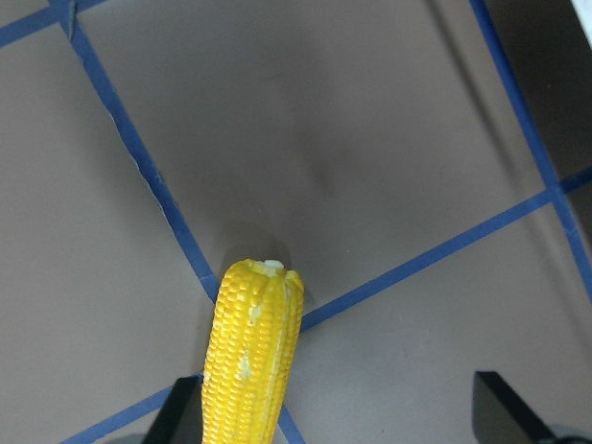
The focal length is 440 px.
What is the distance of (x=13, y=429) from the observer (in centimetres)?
28.1

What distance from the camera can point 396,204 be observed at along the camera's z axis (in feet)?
0.98

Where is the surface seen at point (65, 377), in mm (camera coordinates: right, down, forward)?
(-146, 99, 282)

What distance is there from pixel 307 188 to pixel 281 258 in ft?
0.16

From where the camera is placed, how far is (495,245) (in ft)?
1.02

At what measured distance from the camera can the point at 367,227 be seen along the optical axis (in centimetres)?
29.7

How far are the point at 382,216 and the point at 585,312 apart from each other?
173 mm

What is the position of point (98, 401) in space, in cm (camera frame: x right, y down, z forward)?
(-12.7, 11.6, 28.6)

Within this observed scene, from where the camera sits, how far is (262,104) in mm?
280

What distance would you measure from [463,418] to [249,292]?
0.20 meters

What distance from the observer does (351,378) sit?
1.007ft

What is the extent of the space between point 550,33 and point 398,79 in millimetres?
111

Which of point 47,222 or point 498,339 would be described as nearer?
point 47,222

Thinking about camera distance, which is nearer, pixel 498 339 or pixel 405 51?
pixel 405 51

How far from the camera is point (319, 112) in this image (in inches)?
11.21

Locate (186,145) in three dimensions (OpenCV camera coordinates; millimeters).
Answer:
(-68, -48, 277)

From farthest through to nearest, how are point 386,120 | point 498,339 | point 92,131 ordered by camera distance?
point 498,339
point 386,120
point 92,131

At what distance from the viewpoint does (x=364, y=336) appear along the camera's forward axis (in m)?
0.30

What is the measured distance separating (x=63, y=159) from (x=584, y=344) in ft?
1.25

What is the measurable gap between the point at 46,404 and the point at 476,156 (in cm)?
32.4

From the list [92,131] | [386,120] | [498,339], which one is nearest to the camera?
[92,131]

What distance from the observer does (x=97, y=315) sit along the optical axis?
280 millimetres

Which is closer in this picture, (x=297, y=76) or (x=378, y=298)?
(x=297, y=76)
